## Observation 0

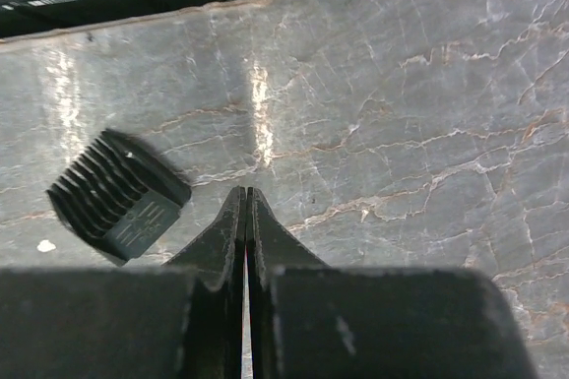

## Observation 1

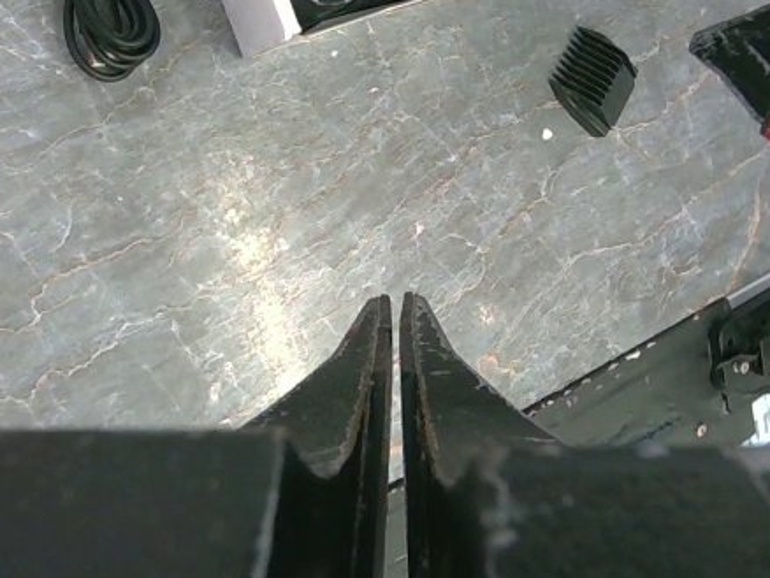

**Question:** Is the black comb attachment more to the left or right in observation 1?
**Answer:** right

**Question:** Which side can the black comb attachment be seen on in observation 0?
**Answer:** left

